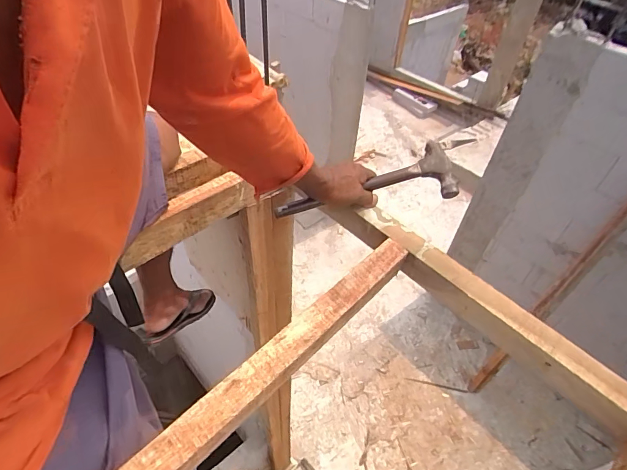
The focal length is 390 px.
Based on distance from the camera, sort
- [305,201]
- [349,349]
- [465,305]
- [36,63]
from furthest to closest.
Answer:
[349,349] > [305,201] > [465,305] > [36,63]

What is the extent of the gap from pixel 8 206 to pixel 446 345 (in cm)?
276.1

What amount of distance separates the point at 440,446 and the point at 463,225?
4.200 feet

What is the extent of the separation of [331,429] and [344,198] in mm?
2076

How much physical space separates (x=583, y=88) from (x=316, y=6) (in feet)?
5.274

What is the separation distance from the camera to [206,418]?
1.299 feet

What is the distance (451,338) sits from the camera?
8.713 feet

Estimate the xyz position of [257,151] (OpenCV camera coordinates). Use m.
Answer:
(-0.066, -0.098, 0.463)

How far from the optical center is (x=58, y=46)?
0.154 metres

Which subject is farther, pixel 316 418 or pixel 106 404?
pixel 316 418

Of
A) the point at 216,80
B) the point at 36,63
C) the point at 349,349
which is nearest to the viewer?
the point at 36,63

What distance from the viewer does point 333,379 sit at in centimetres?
246.9

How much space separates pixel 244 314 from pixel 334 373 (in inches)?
63.39

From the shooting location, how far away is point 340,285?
20.42 inches

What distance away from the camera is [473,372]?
97.90 inches

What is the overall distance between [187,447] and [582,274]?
211.0 centimetres

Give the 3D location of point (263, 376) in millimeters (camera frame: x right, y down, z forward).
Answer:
(-54, 155, 428)

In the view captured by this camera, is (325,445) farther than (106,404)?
Yes

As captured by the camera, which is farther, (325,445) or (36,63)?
(325,445)

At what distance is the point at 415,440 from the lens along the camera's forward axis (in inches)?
89.40

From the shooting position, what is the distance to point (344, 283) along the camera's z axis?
52.0 cm

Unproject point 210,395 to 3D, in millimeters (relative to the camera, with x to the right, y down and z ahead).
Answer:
(-108, 168, 410)

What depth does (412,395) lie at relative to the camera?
242.5 centimetres
